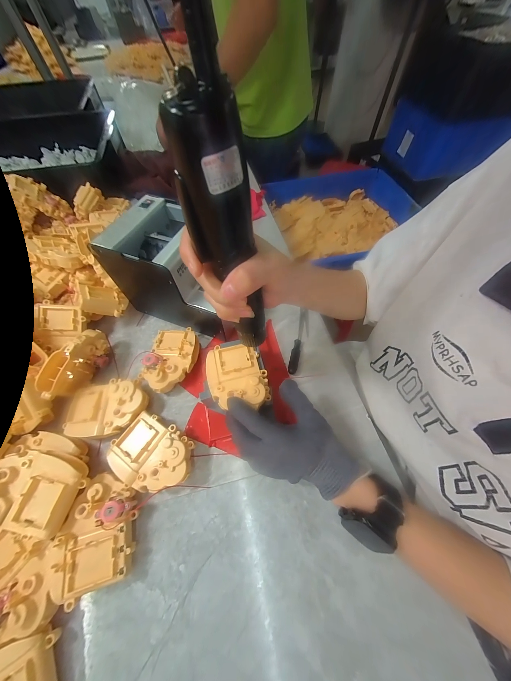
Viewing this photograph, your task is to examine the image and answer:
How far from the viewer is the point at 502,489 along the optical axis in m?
0.181

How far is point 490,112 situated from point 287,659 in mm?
1774

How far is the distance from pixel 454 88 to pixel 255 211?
48.78 inches

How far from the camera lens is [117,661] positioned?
8.03 inches

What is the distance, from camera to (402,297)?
10.57 inches

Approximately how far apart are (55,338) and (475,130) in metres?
1.747

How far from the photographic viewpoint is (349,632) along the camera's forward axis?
0.682 ft

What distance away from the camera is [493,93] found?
0.910 metres

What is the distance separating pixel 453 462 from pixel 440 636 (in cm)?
15.4

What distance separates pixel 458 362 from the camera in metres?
0.205

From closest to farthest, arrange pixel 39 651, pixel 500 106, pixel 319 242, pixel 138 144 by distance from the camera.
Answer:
pixel 39 651, pixel 319 242, pixel 138 144, pixel 500 106

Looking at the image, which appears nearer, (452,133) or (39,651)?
(39,651)

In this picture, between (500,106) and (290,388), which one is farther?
(500,106)

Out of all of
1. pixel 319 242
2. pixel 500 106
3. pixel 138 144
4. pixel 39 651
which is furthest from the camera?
pixel 500 106

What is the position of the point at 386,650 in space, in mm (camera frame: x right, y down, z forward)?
(121, 286, 201)

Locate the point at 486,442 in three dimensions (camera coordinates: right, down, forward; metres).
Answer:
(0.193, 0.085, 0.182)

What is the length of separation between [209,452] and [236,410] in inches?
3.59

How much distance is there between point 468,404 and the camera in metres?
0.195

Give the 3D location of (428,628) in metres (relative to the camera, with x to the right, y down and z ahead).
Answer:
(0.163, 0.271, 0.205)

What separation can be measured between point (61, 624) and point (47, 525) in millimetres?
94

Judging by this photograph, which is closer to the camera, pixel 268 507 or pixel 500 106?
pixel 268 507

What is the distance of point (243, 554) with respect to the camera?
0.239 m

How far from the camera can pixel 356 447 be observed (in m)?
0.285
